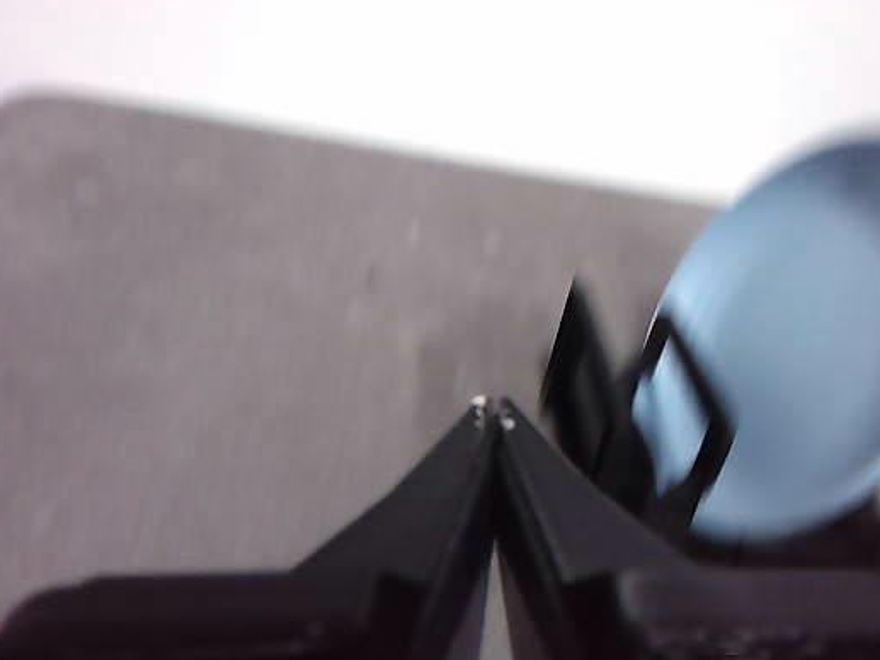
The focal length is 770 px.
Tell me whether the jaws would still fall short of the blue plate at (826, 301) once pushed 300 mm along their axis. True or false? False.
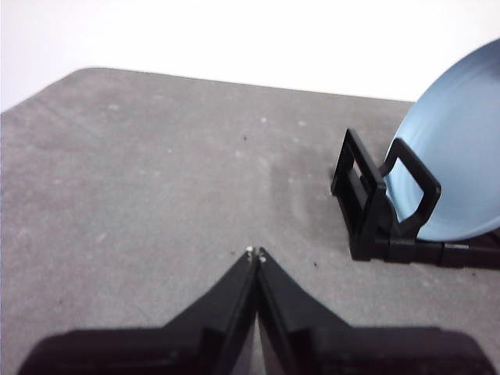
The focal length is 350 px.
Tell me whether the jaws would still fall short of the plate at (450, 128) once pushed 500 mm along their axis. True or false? False.
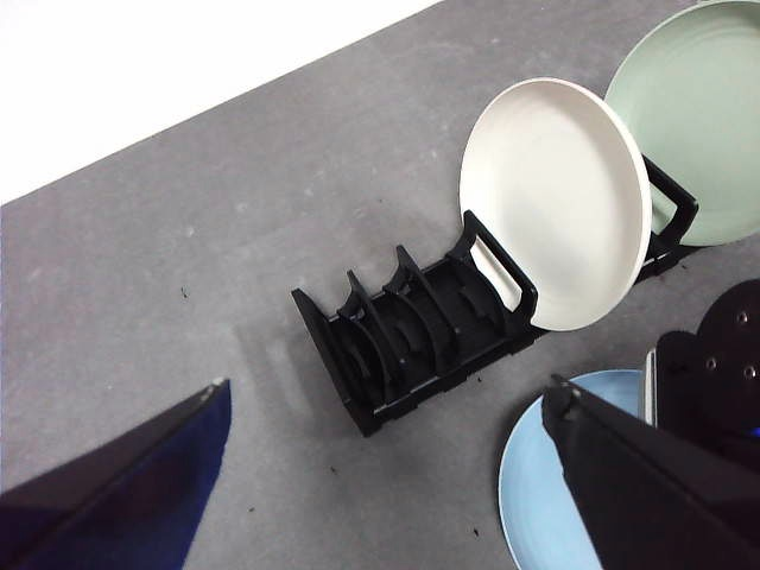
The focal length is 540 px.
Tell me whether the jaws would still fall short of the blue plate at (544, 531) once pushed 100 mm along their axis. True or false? True.
